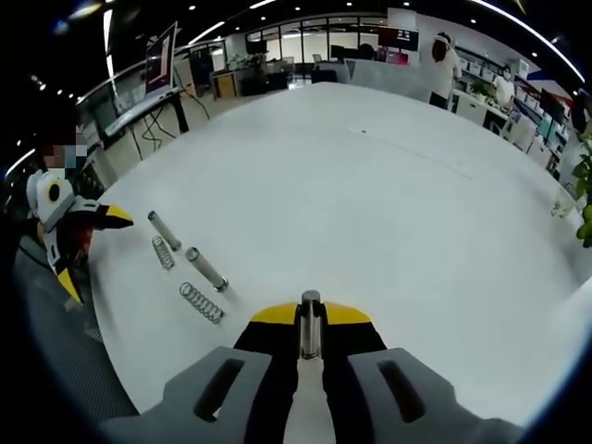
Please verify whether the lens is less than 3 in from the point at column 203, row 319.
Nope.
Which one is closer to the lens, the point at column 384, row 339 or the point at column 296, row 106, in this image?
The point at column 384, row 339.
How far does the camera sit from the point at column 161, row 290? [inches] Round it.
Approx. 7 in.
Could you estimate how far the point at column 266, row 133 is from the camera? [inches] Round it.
Approx. 16 in.
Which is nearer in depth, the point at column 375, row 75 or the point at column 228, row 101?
The point at column 375, row 75.
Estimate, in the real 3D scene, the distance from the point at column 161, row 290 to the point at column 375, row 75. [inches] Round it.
Approx. 49 in.
